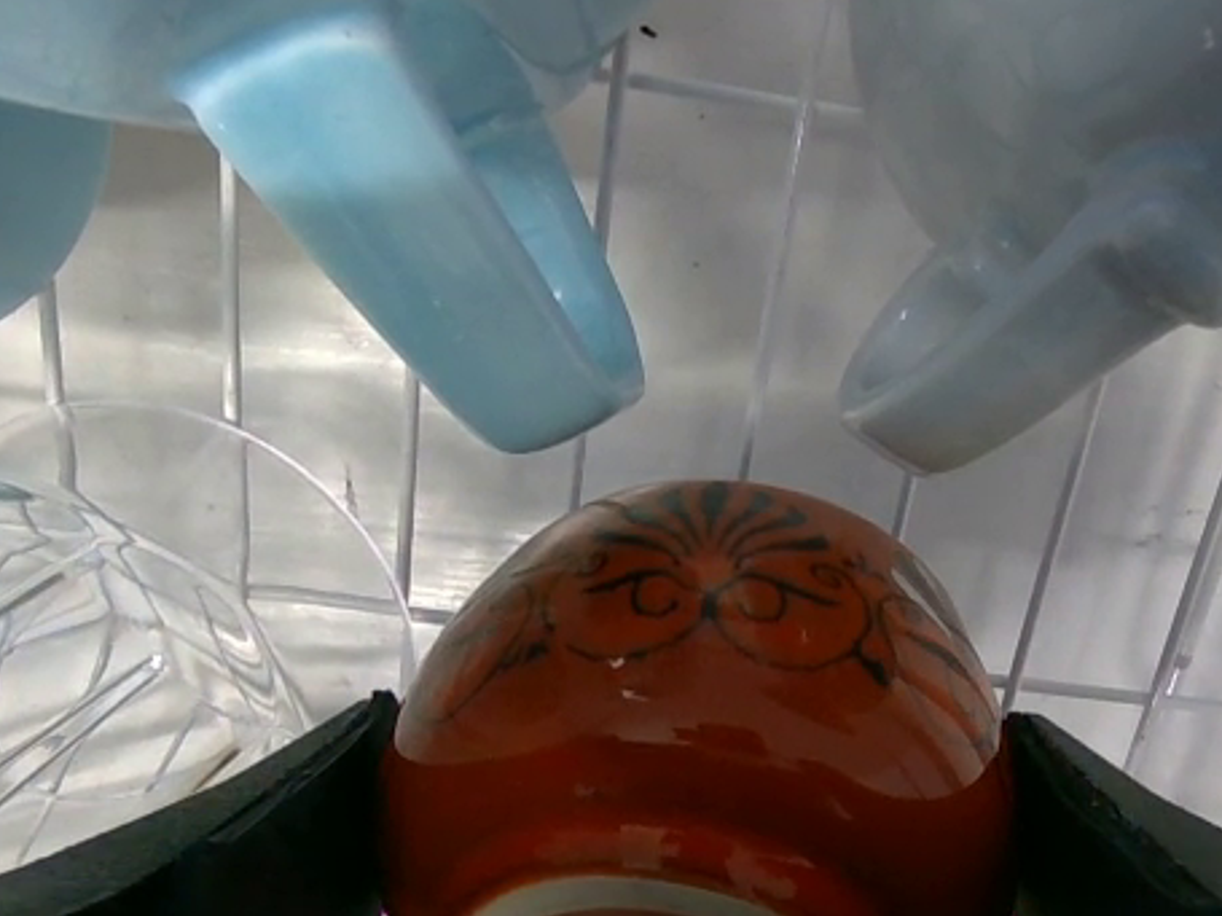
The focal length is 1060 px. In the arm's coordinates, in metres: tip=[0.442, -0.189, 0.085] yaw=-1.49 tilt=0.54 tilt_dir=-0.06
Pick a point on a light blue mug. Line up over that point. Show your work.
Light blue mug: pixel (374, 89)
Going straight down, the gripper lands at: (708, 730)
Gap right in the image ≈ -0.023 m
Gap up in the image ≈ 0.076 m
Image right, in the arm's axes = (cos(yaw), sin(yaw)) = (cos(-1.49), sin(-1.49)) = (0.081, -0.997)
Image up, in the arm's axes = (-sin(yaw), cos(yaw)) = (0.997, 0.081)
Move = gap right × image right + gap up × image up = -0.023 × (0.081, -0.997) + 0.076 × (0.997, 0.081) = (0.074, 0.029) m
Goal = tip + move = (0.442, -0.189) + (0.074, 0.029) = (0.516, -0.160) m
Length of the move = √(0.074² + 0.029²) = 0.079 m
Already lined up (within 0.02 m)? 0.079 ≥ 0.02, so no
